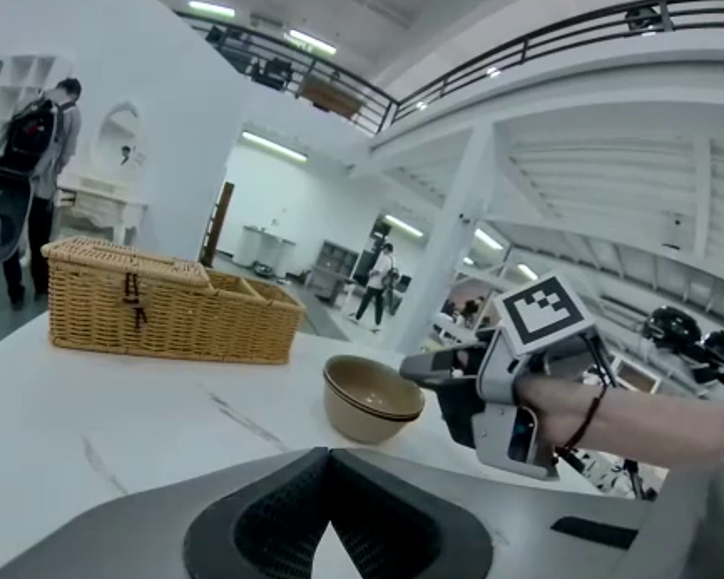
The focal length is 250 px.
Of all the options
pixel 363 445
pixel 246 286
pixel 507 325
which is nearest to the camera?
pixel 507 325

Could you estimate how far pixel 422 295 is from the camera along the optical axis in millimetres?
1991

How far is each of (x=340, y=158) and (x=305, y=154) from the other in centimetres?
70.2

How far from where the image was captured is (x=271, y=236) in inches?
180.23

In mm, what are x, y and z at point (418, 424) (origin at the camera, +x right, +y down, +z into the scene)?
(84, 185, 322)

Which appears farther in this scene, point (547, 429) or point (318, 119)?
point (318, 119)

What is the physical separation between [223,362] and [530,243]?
2.316 m

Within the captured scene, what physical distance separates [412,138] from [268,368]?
11.400 feet

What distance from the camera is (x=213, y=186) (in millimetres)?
2068

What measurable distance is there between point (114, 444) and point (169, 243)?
2521 millimetres

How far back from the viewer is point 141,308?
19.9 cm

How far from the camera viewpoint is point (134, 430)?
0.125m

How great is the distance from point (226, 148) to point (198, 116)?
1.350ft

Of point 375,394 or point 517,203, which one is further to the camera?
point 517,203

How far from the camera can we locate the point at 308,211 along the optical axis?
4.939 meters

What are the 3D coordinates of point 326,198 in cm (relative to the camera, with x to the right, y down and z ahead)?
(-67.9, -187.1, 505.5)

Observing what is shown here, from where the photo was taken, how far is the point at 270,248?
4603mm

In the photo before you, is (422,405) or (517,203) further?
(517,203)

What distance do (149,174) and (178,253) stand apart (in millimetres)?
785

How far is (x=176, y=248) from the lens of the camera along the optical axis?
2002 mm

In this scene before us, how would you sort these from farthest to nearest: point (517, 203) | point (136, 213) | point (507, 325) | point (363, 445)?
point (517, 203), point (136, 213), point (363, 445), point (507, 325)

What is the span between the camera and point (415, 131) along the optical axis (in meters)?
3.001

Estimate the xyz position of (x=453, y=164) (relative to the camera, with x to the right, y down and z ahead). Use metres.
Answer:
(1.238, -1.663, 3.239)
